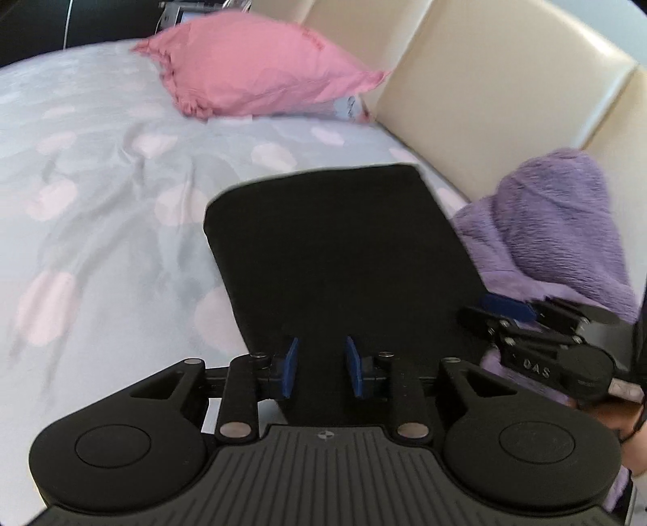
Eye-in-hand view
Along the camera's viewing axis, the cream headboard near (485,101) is 495 mm out.
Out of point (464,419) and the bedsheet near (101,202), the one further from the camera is the bedsheet near (101,202).
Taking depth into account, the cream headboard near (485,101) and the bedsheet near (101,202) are 681 mm apart.
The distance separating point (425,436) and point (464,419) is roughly 11 mm.
